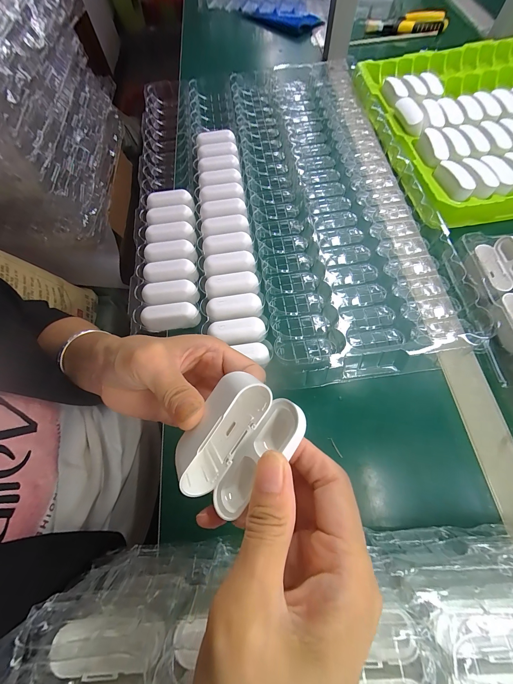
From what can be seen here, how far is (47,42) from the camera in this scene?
0.63m

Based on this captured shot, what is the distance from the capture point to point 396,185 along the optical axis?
0.39 meters

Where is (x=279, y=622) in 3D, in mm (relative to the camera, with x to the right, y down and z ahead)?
(8, 94, 87)

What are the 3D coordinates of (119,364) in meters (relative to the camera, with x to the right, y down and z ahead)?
(-0.087, 0.014, 0.166)

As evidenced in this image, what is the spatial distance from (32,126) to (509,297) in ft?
3.08

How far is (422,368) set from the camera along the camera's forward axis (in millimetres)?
276

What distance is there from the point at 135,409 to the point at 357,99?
60.3 centimetres

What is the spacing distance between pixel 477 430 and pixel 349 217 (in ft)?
0.97

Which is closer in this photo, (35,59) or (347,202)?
(347,202)

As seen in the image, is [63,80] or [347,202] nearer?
[347,202]

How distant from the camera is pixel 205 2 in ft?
2.10

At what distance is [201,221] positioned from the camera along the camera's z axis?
352mm

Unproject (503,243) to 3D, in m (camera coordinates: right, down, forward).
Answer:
(0.287, -0.114, 0.305)

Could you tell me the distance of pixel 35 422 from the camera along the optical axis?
0.708ft

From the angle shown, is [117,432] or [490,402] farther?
[117,432]

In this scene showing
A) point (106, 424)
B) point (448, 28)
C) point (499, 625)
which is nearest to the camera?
point (499, 625)

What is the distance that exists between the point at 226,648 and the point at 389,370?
0.854 feet

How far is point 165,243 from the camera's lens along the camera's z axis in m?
0.33

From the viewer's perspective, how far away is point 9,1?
0.53 meters

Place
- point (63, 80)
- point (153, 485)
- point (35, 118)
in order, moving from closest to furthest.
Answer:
point (153, 485), point (35, 118), point (63, 80)

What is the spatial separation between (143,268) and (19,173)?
566 mm

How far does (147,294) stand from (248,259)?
126 mm

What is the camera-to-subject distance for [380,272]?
0.33 metres
